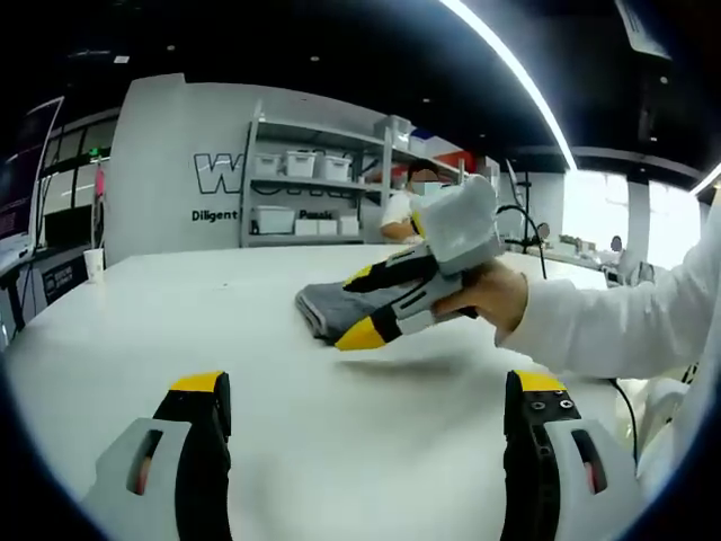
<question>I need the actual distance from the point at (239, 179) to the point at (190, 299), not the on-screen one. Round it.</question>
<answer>2.4 metres</answer>
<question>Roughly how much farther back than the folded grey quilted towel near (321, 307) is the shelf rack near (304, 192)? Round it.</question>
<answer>2.4 metres</answer>
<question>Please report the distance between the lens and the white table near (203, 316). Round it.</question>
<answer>0.3 metres</answer>
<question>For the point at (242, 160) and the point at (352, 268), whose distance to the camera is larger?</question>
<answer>the point at (242, 160)</answer>
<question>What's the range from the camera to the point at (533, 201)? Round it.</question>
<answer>5.0 metres</answer>
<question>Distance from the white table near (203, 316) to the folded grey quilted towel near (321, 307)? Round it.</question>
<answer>0.2 metres</answer>
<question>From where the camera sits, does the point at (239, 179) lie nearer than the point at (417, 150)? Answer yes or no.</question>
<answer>yes</answer>
